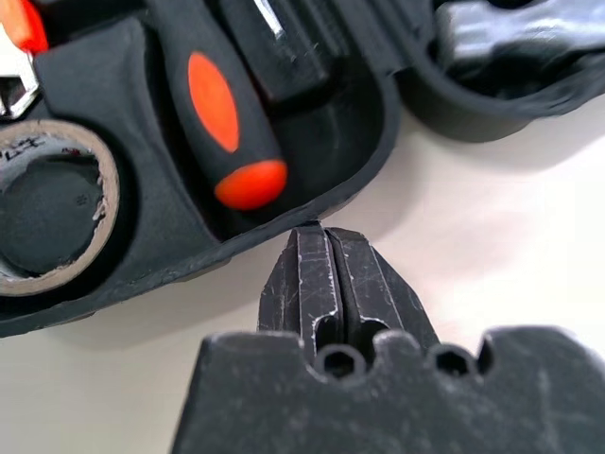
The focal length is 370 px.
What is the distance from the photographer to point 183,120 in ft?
0.38

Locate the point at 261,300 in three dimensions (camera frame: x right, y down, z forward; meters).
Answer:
(-0.007, 0.014, 0.073)

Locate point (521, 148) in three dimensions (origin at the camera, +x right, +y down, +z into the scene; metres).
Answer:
(0.081, -0.028, 0.137)

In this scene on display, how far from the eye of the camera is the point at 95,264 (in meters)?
0.11

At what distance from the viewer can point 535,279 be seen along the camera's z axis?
12.5 centimetres

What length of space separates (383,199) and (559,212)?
0.199 ft

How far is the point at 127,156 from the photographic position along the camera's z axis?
0.12 m

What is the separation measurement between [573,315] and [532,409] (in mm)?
102

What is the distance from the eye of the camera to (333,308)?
6.5 centimetres

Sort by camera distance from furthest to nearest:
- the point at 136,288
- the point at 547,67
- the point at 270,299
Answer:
the point at 547,67 → the point at 136,288 → the point at 270,299

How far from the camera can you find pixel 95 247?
106mm

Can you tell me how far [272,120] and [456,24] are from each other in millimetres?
69

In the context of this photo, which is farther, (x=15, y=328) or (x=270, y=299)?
(x=15, y=328)

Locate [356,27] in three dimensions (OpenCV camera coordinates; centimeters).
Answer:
(1.8, -6.2, 11.7)

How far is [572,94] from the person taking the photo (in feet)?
0.37

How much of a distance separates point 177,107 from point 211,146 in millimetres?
18

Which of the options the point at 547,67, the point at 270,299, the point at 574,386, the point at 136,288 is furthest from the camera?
the point at 547,67

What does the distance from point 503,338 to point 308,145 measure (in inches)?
3.86

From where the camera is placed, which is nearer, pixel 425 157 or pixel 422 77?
pixel 422 77

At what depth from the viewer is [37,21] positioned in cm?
13.3

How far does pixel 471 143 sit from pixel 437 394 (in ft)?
0.38

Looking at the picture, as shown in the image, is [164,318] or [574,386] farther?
[164,318]

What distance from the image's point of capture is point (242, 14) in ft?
0.41
